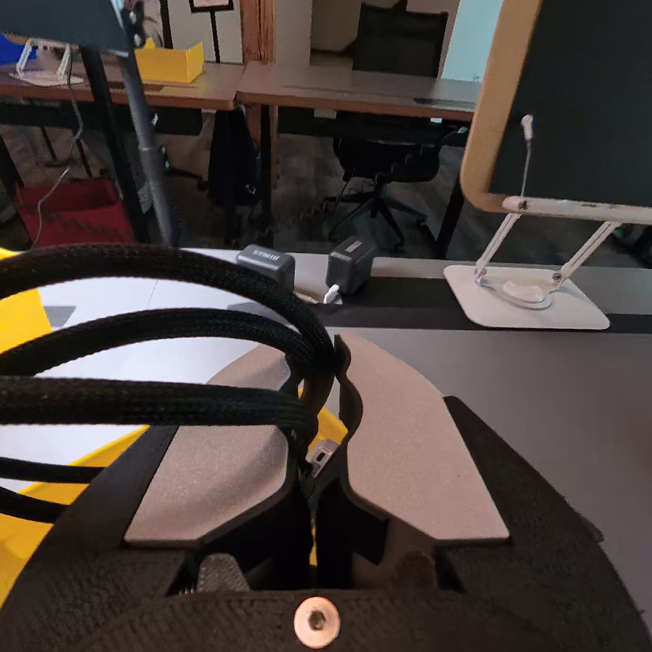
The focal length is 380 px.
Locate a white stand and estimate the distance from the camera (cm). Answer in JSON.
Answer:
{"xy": [523, 302], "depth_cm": 59.7}

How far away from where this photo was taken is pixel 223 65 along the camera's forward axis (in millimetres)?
1954

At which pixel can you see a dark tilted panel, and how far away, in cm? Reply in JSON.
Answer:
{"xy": [631, 72], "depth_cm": 44.3}

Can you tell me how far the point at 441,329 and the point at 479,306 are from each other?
0.292 ft

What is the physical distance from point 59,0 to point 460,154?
159.11 inches

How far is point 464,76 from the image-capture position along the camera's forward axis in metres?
4.197

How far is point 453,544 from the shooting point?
5.9cm

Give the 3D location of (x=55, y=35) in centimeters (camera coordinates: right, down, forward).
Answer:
(-23.3, -24.6, 35.2)

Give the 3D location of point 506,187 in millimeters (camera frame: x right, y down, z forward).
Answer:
(222, -164, 483)

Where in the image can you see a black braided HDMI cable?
(104, 399)

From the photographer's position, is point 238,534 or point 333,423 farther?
point 333,423

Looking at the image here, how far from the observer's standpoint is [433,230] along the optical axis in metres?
2.494

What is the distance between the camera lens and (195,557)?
0.190 ft

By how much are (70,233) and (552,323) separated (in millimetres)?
1967

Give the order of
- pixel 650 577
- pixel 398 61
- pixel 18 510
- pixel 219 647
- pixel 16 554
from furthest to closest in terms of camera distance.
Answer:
1. pixel 398 61
2. pixel 650 577
3. pixel 16 554
4. pixel 18 510
5. pixel 219 647

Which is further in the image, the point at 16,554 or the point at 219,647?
the point at 16,554

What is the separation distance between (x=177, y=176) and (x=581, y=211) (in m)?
2.770

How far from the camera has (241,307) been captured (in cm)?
53.6

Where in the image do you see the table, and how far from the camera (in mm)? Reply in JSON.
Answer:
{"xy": [553, 424], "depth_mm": 421}

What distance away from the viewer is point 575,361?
0.510 metres

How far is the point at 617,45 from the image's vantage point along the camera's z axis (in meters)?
0.432
